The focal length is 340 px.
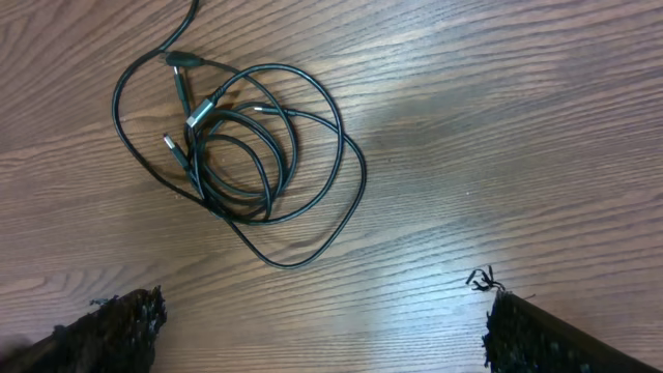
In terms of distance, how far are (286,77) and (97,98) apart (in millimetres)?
209

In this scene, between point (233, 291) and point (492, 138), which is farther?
point (233, 291)

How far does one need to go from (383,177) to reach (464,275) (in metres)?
0.119

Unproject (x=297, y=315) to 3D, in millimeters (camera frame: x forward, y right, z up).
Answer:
(365, -33, -142)

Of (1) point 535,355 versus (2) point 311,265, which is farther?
(2) point 311,265

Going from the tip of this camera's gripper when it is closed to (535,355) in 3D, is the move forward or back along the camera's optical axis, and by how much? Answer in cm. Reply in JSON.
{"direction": "back", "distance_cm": 1.8}

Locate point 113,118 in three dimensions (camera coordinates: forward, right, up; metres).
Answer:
(0.347, -0.223, 0.069)

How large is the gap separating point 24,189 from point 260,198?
1.015 feet

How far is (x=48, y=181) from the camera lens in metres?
0.393

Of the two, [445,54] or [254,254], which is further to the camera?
[254,254]

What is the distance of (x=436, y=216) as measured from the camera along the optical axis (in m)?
0.302

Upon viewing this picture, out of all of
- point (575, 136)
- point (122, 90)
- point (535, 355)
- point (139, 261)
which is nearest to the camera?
point (535, 355)

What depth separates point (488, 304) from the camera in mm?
314

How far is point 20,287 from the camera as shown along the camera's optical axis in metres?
0.453

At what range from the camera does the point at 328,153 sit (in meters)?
0.309

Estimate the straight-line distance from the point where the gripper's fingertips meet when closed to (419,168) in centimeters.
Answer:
22.1

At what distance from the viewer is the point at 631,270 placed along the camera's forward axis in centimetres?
27.8

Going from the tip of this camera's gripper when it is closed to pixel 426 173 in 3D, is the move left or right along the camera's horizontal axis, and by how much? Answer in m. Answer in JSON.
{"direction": "right", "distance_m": 0.086}

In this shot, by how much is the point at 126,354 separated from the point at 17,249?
504 mm

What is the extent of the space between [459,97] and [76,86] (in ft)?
1.250

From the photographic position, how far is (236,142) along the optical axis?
0.308m

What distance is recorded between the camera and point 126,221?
38.2cm

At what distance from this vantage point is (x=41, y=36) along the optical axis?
0.343 m

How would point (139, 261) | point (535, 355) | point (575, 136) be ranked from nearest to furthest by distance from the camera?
point (535, 355) < point (575, 136) < point (139, 261)

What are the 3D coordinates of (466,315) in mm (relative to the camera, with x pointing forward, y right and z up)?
(322, 133, -125)

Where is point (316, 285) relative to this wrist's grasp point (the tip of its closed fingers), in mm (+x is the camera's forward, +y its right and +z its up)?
(255, -12, -70)

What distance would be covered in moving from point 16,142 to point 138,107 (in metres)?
0.179
